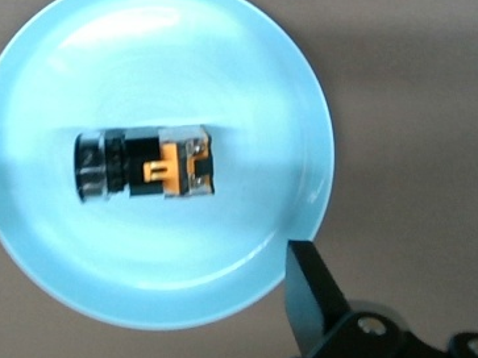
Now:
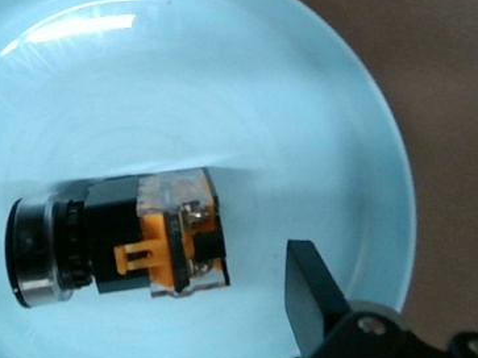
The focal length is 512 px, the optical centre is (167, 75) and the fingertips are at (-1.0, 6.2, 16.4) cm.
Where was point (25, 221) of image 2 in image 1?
[87, 146]
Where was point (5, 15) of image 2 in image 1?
[77, 13]
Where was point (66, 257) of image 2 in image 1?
[112, 169]
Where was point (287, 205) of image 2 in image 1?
[254, 157]
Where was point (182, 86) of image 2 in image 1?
[191, 70]
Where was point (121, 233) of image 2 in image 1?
[148, 155]
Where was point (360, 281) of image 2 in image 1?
[294, 211]
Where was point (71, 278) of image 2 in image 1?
[114, 183]
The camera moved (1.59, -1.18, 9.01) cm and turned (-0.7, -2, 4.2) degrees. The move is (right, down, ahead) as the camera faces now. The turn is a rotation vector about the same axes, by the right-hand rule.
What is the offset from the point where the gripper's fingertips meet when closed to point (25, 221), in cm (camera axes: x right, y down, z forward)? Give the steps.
In image 1: (87, 146)
Lens distortion: small
Corrected for the turn = (87, 146) rotated by (0.7, 2, -4.2) degrees = (110, 144)
Disparity in x = 110 - 25 = 85 px
Pixels from centre = 110 - 167 = -57 px
Depth = (focal length × move right - pixels from centre × move ahead) / disparity = (512 × 1.59 - (-57) × 9.01) / 85 = (814.08 - (-513.57)) / 85 = 1327.65 / 85 = 15.6 cm
Right of the camera = (x - centre x) × depth / focal length = (25 - 167) × 15.6 / 512 = -4.3 cm
Down from the camera = (y - centre y) × depth / focal length = (221 - 75) × 15.6 / 512 = 4.4 cm
From the fingertips = (right, down, depth) - fingertips = (-4.3, 4.4, 15.6) - (-1.0, 6.2, 16.4) = (-3.3, -1.8, -0.8) cm
Between the fingers? no
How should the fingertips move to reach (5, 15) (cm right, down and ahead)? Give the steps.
In image 1: (77, 13)
Lens distortion: small
Corrected for the turn = (77, 13) rotated by (0.7, 2, -4.2) degrees = (91, 13)
Disparity in x = 91 - 5 = 86 px
Pixels from centre = 91 - 167 = -76 px
Depth = (focal length × move right - pixels from centre × move ahead) / disparity = (512 × 1.59 - (-76) × 9.01) / 86 = (814.08 - (-684.76)) / 86 = 1498.84 / 86 = 17.4 cm
Right of the camera = (x - centre x) × depth / focal length = (5 - 167) × 17.4 / 512 = -5.5 cm
Down from the camera = (y - centre y) × depth / focal length = (15 - 75) × 17.4 / 512 = -2.0 cm
From the fingertips = (right, down, depth) - fingertips = (-5.5, -2.0, 17.4) - (-1.0, 6.2, 16.4) = (-4.5, -8.2, 1.0) cm
Between the fingers? no
